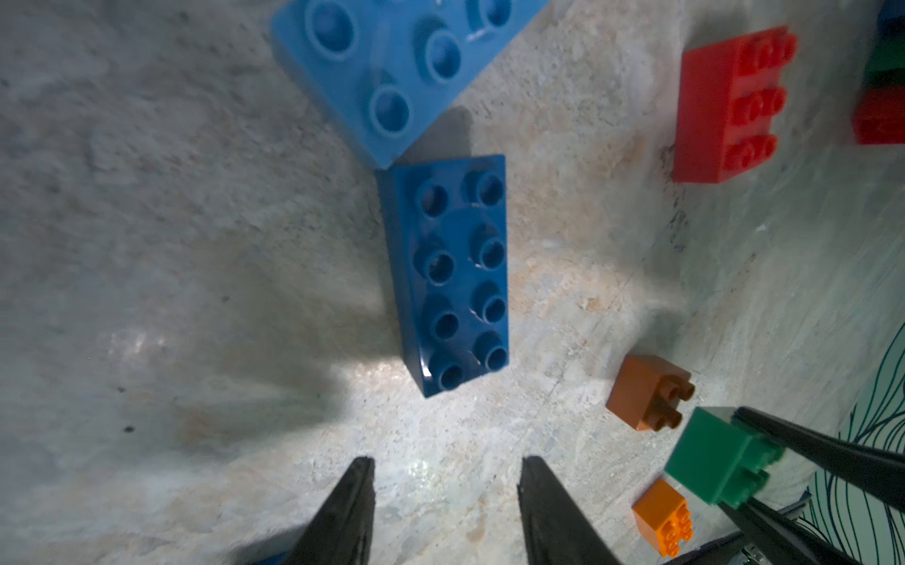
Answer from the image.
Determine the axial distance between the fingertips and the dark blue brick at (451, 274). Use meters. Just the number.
0.014
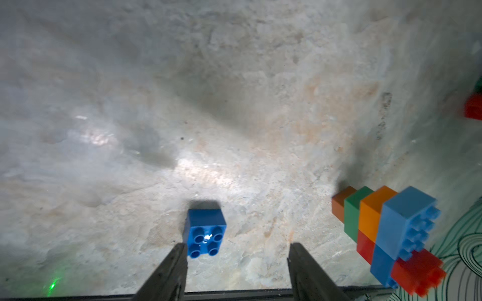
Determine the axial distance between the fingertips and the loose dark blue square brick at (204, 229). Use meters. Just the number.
0.035
